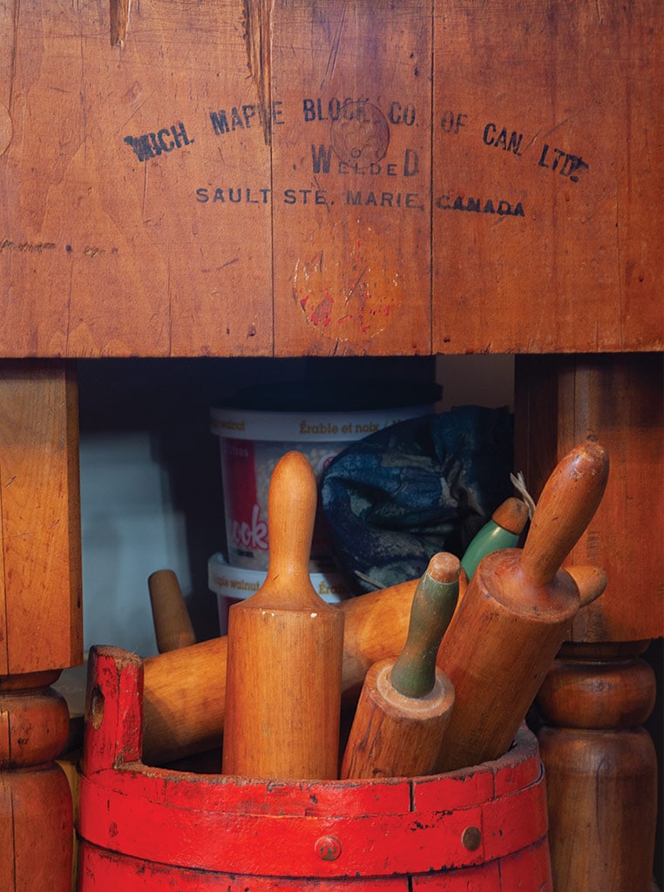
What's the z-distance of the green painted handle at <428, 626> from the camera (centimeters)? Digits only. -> 96.8
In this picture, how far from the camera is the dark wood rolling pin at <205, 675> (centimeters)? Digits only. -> 113.1
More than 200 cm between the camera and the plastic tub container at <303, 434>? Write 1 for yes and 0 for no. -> 0
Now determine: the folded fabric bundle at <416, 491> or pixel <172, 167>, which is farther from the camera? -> folded fabric bundle at <416, 491>
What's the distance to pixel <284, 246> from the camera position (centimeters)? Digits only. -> 107.1
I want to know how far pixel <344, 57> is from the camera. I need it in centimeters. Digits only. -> 107.3
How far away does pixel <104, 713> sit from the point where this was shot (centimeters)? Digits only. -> 105.8
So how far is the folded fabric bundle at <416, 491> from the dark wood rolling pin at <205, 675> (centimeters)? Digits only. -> 22.6
